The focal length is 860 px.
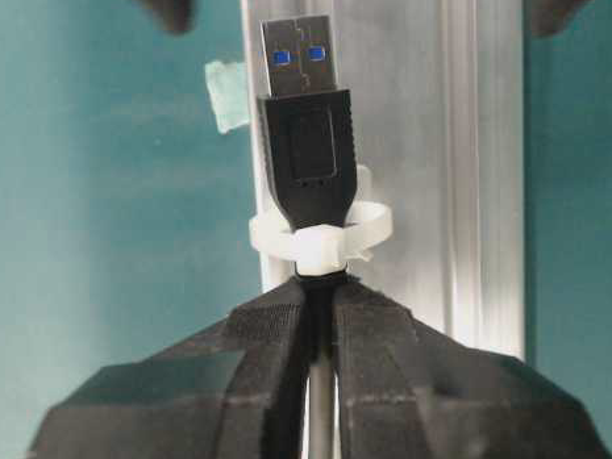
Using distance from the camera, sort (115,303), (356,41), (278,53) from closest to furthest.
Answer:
(278,53), (356,41), (115,303)

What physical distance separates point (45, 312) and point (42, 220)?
0.078 ft

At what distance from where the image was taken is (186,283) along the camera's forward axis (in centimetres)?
22.0

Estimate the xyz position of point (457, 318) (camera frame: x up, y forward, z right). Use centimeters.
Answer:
(-2.1, 19.5, 3.5)

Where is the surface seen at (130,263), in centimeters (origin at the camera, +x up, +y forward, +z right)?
(-0.9, 21.8, -4.4)

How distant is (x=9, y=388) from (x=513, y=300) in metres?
0.130

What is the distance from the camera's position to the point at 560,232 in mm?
218

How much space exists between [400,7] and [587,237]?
0.081 m

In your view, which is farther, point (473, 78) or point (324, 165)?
point (473, 78)

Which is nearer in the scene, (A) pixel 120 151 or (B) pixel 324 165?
(B) pixel 324 165

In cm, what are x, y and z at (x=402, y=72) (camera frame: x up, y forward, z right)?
(3.3, 18.5, 2.1)

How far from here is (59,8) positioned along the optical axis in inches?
8.07

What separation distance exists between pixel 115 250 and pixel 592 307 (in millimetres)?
125

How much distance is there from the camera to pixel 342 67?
0.184m

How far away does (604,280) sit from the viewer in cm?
22.1

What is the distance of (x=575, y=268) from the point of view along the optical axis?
0.220m

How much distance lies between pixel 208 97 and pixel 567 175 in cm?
9.2

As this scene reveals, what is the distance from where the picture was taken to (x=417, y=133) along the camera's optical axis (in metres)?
0.187

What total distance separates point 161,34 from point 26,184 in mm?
49

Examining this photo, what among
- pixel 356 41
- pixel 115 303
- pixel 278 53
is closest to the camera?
pixel 278 53

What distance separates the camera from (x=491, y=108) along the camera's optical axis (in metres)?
0.186

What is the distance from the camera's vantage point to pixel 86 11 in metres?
0.205
